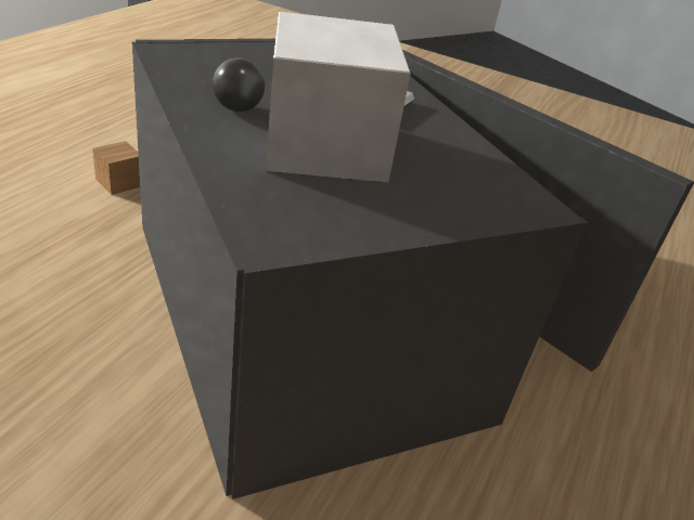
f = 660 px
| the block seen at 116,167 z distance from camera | 69.3 cm |
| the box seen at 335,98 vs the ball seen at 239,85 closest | the box |
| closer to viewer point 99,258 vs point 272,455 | point 272,455 |
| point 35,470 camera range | 43.1 cm |
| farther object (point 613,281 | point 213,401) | point 613,281 |
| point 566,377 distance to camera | 57.6 cm |
